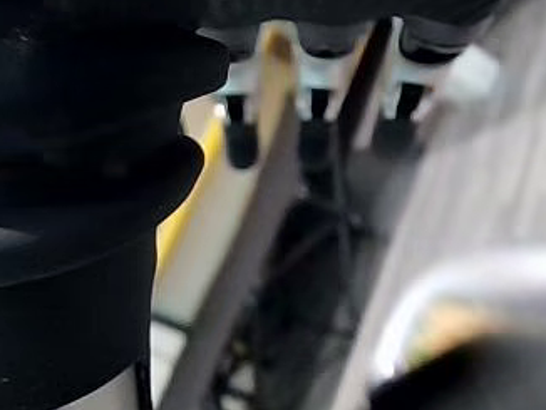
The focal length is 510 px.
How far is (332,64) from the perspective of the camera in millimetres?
145

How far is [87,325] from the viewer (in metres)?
0.075

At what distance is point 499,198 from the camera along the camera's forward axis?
3.141ft

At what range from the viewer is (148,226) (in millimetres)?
70

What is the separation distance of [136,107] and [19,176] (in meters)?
0.016

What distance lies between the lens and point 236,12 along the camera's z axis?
8.7 centimetres

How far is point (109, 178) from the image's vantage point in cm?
6.5

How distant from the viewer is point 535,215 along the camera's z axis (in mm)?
871

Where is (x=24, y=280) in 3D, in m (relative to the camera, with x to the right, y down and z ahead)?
(-0.032, 0.010, 0.062)

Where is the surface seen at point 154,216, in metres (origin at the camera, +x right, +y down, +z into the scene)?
(-0.017, 0.002, 0.070)

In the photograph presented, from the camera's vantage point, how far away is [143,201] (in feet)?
0.221

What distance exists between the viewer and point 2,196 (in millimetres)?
59

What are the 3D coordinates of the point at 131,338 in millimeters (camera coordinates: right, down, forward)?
(-24, 23, 84)
